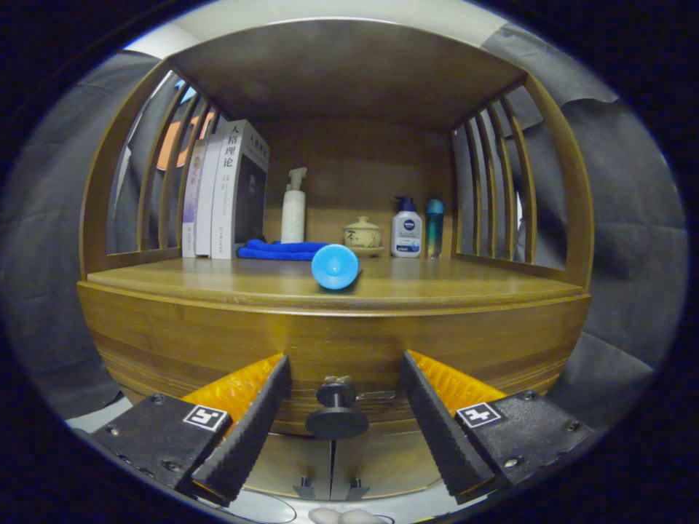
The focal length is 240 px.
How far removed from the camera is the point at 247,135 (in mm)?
314

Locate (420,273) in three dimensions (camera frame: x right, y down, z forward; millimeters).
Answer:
(79, 14, 254)

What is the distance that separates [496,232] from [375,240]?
0.730 feet

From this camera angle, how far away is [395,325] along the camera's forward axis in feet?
0.447

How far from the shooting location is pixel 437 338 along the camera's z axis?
0.457 ft

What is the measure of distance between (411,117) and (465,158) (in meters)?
0.162

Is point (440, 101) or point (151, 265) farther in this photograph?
point (440, 101)

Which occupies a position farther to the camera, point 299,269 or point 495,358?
point 299,269

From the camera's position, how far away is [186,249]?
1.039ft

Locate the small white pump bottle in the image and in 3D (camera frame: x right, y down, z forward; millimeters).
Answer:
(406, 230), at (114, -72, 454)

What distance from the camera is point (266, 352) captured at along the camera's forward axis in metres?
0.134

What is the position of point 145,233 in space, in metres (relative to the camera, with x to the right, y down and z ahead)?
(-0.281, -0.046, 0.227)

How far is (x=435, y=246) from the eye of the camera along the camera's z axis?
0.481 metres

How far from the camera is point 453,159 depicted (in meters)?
0.462

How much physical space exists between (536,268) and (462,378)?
0.804ft

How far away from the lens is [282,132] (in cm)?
44.6

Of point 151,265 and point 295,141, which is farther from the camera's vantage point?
point 295,141

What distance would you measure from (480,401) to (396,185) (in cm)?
48.4
